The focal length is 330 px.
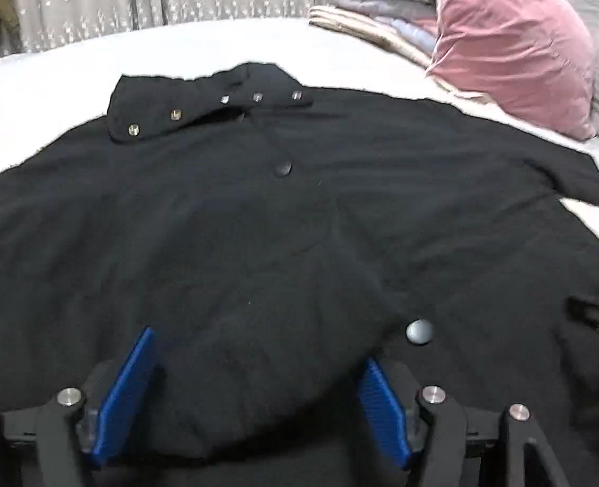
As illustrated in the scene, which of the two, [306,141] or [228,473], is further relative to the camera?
[306,141]

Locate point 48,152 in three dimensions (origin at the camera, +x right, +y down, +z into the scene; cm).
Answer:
(-26.3, -10.3, 26.1)

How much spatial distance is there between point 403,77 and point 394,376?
76.9cm

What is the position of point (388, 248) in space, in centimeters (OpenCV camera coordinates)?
(6.3, 0.3, 22.1)

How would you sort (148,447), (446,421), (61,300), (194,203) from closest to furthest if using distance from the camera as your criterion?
(446,421) < (148,447) < (61,300) < (194,203)

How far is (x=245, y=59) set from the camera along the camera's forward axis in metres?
0.602

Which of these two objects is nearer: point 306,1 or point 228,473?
point 228,473

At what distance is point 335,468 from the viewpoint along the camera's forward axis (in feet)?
0.393

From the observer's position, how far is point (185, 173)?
25.4 centimetres

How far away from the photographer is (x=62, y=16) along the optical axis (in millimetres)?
1230

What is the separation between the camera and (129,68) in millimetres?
552

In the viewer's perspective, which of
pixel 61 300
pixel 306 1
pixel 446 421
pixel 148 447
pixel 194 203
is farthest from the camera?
pixel 306 1

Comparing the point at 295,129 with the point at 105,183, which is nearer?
the point at 105,183

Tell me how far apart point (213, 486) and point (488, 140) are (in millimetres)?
490

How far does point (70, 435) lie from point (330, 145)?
0.323 meters

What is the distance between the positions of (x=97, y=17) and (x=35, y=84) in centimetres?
148.8

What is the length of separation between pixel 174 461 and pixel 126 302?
94mm

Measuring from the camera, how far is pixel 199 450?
108 mm

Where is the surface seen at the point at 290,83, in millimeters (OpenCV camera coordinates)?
(-6, -222, 415)

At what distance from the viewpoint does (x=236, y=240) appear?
20.5 centimetres

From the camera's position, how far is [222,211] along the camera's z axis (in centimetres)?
22.0

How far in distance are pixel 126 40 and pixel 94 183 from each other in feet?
2.946

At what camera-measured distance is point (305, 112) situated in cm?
37.4
